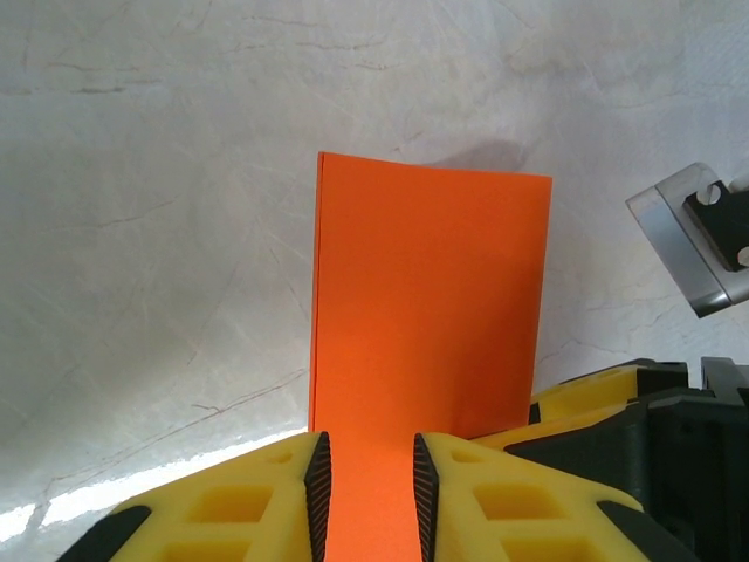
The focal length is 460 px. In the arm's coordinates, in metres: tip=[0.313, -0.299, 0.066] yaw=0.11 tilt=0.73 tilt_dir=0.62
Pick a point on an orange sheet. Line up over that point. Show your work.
Orange sheet: at (427, 303)
Where the gripper would land: (269, 392)
Error right in the picture ~ 0.057 m
Error up in the picture ~ 0.019 m
Picture right, in the arm's axes = (cos(yaw), sin(yaw)) = (cos(0.11), sin(0.11)) = (0.994, 0.110)
Picture up, in the arm's axes = (-sin(yaw), cos(yaw)) = (-0.110, 0.994)
Move = error right * picture right + error up * picture up = 0.057 * (0.994, 0.110) + 0.019 * (-0.110, 0.994) = (0.055, 0.025) m
Goal = tip + move = (0.313, -0.299) + (0.055, 0.025) = (0.368, -0.274) m
Distance to move = sqrt(0.055**2 + 0.025**2) = 0.060 m
Already lined up (within 0.02 m)? 0.060 >= 0.02, so no
